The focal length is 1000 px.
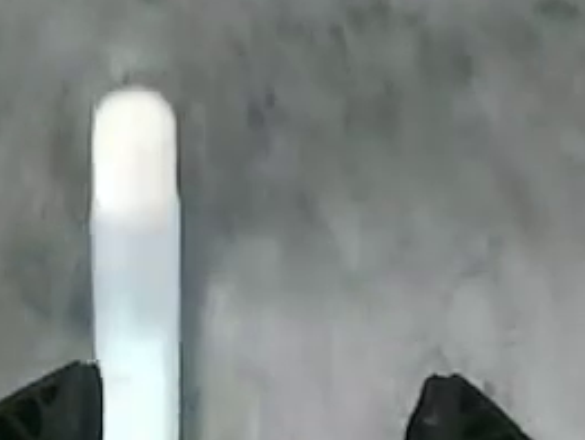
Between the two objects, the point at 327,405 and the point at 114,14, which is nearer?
the point at 114,14

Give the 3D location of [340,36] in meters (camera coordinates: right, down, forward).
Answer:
(0.006, -0.025, 0.138)

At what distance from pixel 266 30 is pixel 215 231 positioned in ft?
0.097

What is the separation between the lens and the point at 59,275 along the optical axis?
0.478 feet

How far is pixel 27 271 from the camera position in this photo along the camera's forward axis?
0.145 metres

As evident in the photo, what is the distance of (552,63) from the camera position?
142 mm

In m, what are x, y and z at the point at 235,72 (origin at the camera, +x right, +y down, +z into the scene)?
(-0.008, -0.020, 0.138)

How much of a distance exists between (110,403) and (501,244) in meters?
0.061

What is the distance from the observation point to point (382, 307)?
0.496ft

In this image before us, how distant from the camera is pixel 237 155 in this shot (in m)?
0.142

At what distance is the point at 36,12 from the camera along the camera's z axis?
0.134m

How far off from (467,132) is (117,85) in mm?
49

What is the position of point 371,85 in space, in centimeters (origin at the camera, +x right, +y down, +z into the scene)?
(1.1, -1.8, 14.1)

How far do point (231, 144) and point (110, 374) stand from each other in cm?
3.8

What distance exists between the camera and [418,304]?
0.497 feet

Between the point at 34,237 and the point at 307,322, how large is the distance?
0.042m

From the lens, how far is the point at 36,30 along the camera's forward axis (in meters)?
0.134

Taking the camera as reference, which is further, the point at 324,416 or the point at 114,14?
the point at 324,416

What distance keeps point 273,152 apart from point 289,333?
0.092 feet

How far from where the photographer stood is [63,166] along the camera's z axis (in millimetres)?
141
